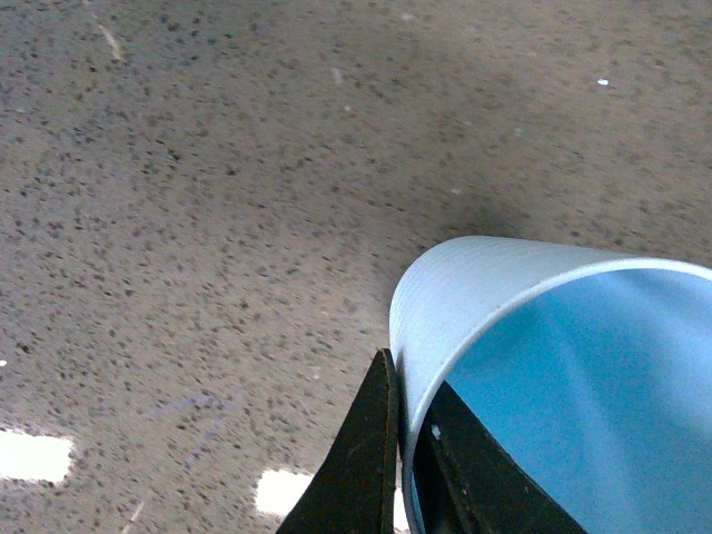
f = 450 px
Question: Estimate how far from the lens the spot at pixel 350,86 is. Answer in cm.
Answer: 16.3

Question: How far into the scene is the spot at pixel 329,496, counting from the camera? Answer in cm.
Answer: 6.0

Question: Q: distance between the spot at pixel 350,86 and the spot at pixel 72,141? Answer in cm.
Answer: 10.0

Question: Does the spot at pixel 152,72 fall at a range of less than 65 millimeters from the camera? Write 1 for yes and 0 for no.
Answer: 0

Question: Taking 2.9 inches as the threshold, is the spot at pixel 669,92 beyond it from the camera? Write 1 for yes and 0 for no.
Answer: 1

